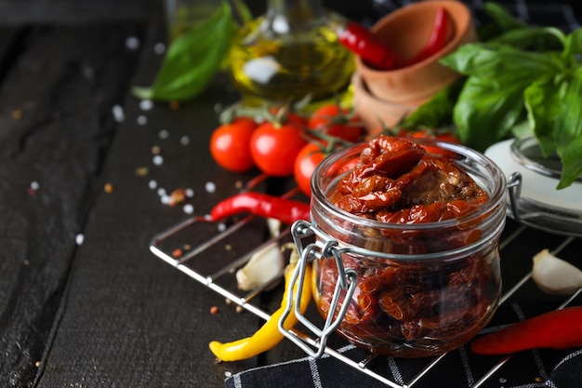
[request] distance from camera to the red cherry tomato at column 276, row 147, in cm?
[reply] 71.2 centimeters
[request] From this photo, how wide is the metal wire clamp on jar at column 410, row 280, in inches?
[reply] 3.8 inches
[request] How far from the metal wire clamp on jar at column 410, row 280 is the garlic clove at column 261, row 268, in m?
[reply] 0.113 meters
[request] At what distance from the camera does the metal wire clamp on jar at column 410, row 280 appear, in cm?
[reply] 53.2 centimeters
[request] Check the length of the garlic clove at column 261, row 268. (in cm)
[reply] 2.9 centimeters
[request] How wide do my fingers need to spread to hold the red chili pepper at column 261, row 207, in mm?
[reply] 13 millimeters
